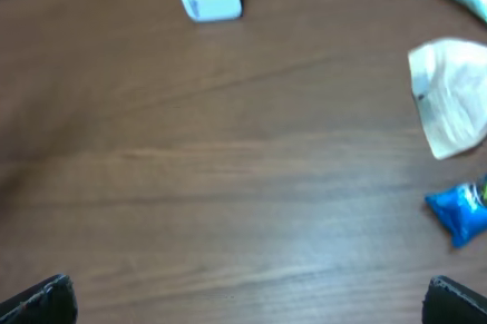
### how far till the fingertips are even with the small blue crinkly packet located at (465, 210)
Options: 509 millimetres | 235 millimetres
235 millimetres

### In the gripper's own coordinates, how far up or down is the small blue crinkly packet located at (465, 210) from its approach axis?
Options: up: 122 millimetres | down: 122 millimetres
down: 122 millimetres

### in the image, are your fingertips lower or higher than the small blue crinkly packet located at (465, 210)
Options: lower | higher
lower

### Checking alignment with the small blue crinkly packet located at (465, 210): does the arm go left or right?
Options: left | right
right

